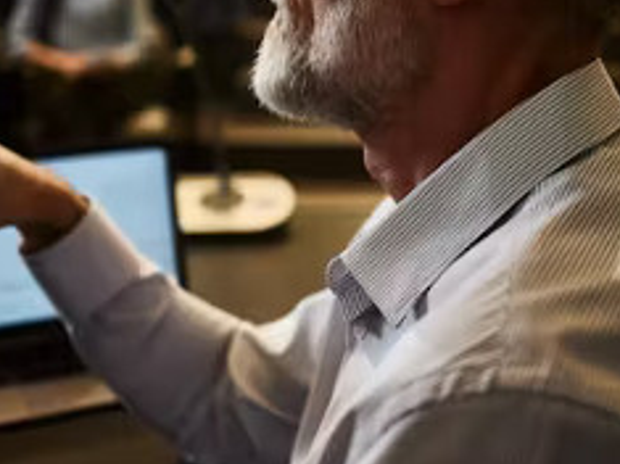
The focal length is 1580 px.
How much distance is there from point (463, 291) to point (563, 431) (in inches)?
5.5

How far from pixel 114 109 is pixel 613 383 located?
362cm

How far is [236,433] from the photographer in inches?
57.7

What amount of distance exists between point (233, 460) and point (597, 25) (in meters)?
0.57

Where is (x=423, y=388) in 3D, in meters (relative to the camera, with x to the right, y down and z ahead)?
(0.06, 0.09, 0.88)

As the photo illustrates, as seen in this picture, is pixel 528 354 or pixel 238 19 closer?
pixel 528 354

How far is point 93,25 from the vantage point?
4464 mm

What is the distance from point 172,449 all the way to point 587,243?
0.64 m

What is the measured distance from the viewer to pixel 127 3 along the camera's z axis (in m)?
4.49

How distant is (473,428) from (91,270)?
27.4 inches

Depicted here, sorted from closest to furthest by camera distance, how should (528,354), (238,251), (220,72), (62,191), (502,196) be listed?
(528,354) → (502,196) → (62,191) → (238,251) → (220,72)

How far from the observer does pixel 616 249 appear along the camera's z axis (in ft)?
3.19

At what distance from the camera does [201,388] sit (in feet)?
4.83

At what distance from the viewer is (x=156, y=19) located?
4651 millimetres

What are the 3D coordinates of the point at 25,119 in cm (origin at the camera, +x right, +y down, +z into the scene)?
(-74, -29, 416)

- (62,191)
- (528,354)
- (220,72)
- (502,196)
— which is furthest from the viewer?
(220,72)

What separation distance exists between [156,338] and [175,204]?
0.28 metres

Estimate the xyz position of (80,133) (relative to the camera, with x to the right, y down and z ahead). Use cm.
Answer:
(-63, -28, 442)

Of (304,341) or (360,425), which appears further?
(304,341)

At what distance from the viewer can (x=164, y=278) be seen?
4.98 ft

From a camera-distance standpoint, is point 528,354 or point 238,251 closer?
point 528,354

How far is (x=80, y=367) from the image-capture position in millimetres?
1656

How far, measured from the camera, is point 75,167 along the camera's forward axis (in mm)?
1705
